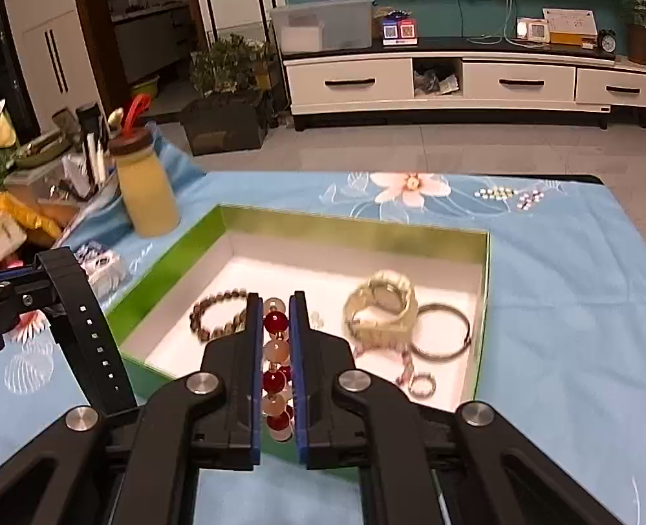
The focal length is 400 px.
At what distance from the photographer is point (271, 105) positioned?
1.96 m

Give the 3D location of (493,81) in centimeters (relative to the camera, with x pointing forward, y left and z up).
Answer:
(159.9, -82.4, 80.7)

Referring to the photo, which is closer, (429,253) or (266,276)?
(429,253)

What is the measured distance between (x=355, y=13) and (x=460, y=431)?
1846mm

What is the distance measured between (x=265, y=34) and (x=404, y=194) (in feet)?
5.94

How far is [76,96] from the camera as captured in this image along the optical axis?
229.7cm

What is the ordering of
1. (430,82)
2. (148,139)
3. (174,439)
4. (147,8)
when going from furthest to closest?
(147,8) > (430,82) > (148,139) > (174,439)

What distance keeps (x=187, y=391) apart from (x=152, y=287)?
0.946 feet

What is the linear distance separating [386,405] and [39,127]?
140.43 inches

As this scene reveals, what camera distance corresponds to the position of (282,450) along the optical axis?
24.8 cm

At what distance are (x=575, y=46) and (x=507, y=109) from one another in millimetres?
543

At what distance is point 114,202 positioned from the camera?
484mm

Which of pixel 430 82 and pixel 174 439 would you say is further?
pixel 430 82

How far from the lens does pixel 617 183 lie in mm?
1275

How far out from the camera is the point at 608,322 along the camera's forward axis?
1.004ft

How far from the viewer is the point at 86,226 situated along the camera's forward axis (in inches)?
17.75

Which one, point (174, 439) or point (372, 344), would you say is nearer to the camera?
point (174, 439)

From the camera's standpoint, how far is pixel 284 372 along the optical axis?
4.75 inches

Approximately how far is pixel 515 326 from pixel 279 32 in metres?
1.73

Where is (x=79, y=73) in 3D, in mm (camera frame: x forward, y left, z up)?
(2171, 1695, 1286)

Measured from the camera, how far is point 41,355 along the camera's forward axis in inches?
13.52

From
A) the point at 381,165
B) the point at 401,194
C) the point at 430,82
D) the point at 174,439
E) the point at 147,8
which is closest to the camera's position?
the point at 174,439

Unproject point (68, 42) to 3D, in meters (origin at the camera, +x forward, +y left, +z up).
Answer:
(2.015, 1.743, 1.476)
